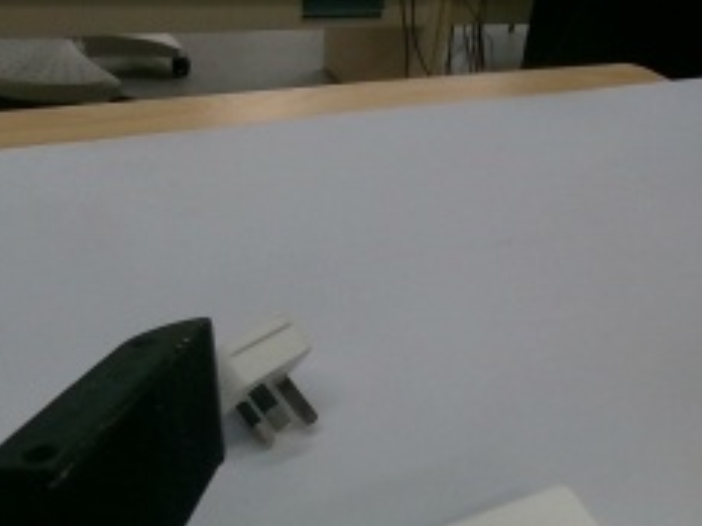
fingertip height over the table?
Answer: The tips are 11.5 cm up.
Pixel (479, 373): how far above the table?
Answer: Its height is 0.0 cm.
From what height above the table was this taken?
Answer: The camera is at 18.8 cm.
